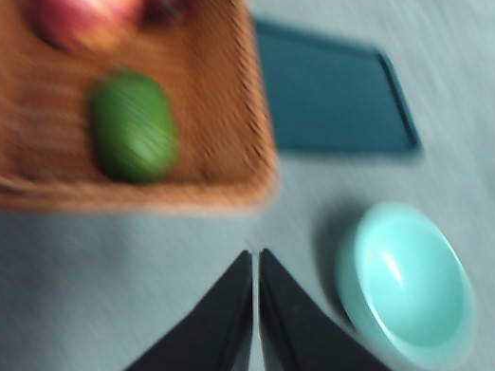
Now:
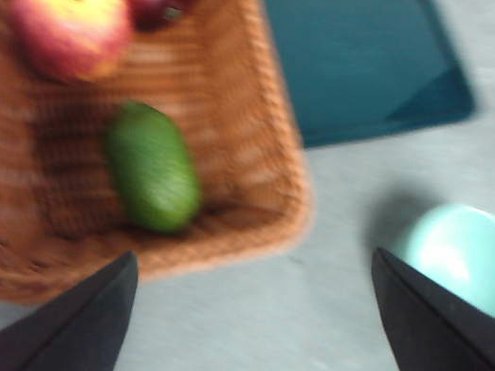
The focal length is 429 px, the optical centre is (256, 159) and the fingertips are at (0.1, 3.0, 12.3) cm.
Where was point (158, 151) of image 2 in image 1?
[148, 105]
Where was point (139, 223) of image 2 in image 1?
[113, 169]
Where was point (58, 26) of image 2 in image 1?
out of view
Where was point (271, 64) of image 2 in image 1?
[253, 65]
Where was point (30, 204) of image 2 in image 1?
[5, 143]
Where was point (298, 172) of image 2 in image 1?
[267, 150]
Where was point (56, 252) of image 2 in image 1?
[24, 179]
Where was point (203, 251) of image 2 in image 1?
[173, 196]
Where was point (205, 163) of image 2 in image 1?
[183, 144]
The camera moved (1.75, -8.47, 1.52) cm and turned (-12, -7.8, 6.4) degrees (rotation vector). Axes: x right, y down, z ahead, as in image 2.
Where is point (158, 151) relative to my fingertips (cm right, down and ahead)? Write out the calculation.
In image 1: (148, 105)
Lens distortion: small
Corrected for the turn = (148, 105) rotated by (12, 7.8, -6.4) degrees = (194, 22)
Disparity in y = 22 - 151 = -129 px
Pixels from centre = 22 - 159 = -137 px
Depth = (focal length * move down - pixels from centre * move ahead) / disparity = (429 * (-8.47) - (-137) * 1.52) / (-129) = (-3633.63 - (-208.24)) / (-129) = -3425.39 / (-129) = 26.6 cm
Right of the camera = (x - centre x) * depth / focal length = (158 - 256) * 26.6 / 429 = -6.1 cm
Down from the camera = (y - centre y) * depth / focal length = (151 - 159) * 26.6 / 429 = -0.5 cm
Offset = (right, down, depth) - fingertips = (-6.1, -0.5, 26.6) - (0.1, 3.0, 12.3) = (-6.2, -3.5, 14.3) cm
If I closed now, would that point be between the fingertips? no
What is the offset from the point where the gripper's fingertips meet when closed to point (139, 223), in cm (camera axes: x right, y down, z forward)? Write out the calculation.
In image 1: (113, 169)
Lens distortion: small
Corrected for the turn = (113, 169) rotated by (12, 7.8, -6.4) degrees = (171, 92)
Disparity in y = 92 - 223 = -131 px
Pixels from centre = 92 - 159 = -67 px
Depth = (focal length * move down - pixels from centre * move ahead) / disparity = (429 * (-8.47) - (-67) * 1.52) / (-131) = (-3633.63 - (-101.84)) / (-131) = -3531.79 / (-131) = 27.0 cm
Right of the camera = (x - centre x) * depth / focal length = (139 - 256) * 27.0 / 429 = -7.4 cm
Down from the camera = (y - centre y) * depth / focal length = (223 - 159) * 27.0 / 429 = 4.0 cm
Offset = (right, down, depth) - fingertips = (-7.4, 4.0, 27.0) - (0.1, 3.0, 12.3) = (-7.5, 1.0, 14.7) cm
If I closed now, would that point be between the fingertips? no
